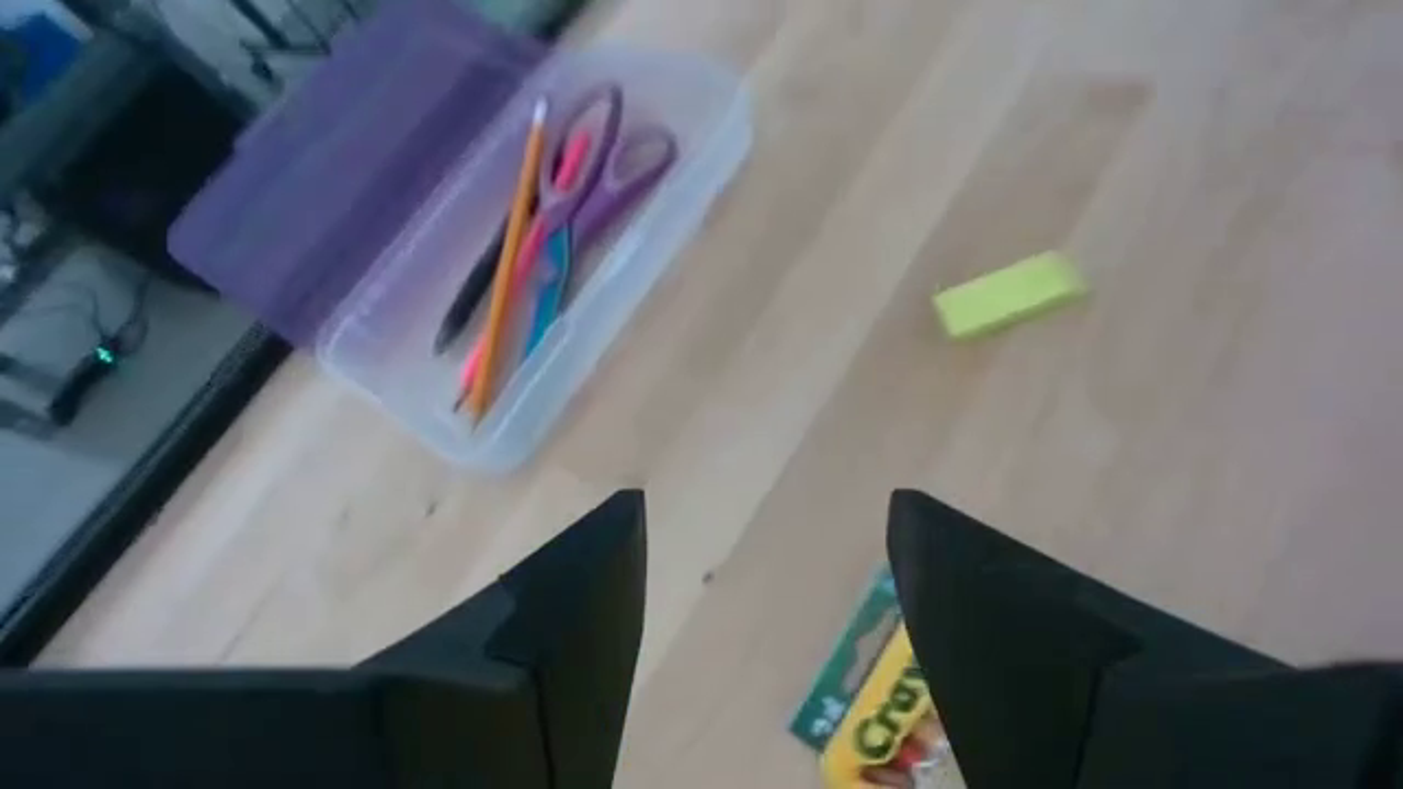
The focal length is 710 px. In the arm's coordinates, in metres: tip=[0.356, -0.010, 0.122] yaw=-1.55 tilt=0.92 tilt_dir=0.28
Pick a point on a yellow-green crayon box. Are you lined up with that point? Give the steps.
Yellow-green crayon box: at (880, 706)
Where the gripper would land if lowered straight down: (869, 653)
Offset right in the picture: about 0.001 m
Offset up in the picture: about -0.014 m
Picture right, in the arm's axes = (cos(yaw), sin(yaw)) = (cos(-1.55), sin(-1.55)) = (0.021, -1.000)
Picture up, in the arm's axes = (-sin(yaw), cos(yaw)) = (1.000, 0.021)
Move = offset right * picture right + offset up * picture up = 0.001 * (0.021, -1.000) + (-0.014) * (1.000, 0.021) = (-0.014, -0.001) m
Goal = tip + move = (0.356, -0.010) + (-0.014, -0.001) = (0.342, -0.011) m
Length of the move = sqrt((-0.014)^2 + (-0.001)^2) = 0.014 m
Lined up (within 0.02 m)? 0.014 < 0.02, so yes
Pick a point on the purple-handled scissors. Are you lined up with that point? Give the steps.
Purple-handled scissors: at (586, 178)
Where the gripper would land if lowered straight down: (869, 653)
Offset right in the picture: about -0.115 m
Offset up in the picture: about 0.236 m
Picture right, in the arm's axes = (cos(yaw), sin(yaw)) = (cos(-1.55), sin(-1.55)) = (0.021, -1.000)
Picture up, in the arm's axes = (-sin(yaw), cos(yaw)) = (1.000, 0.021)
Move = offset right * picture right + offset up * picture up = -0.115 * (0.021, -1.000) + 0.236 * (1.000, 0.021) = (0.234, 0.120) m
Goal = tip + move = (0.356, -0.010) + (0.234, 0.120) = (0.590, 0.110) m
Length of the move = sqrt(0.234^2 + 0.120^2) = 0.263 m
Lined up (within 0.02 m)? 0.263 >= 0.02, so no
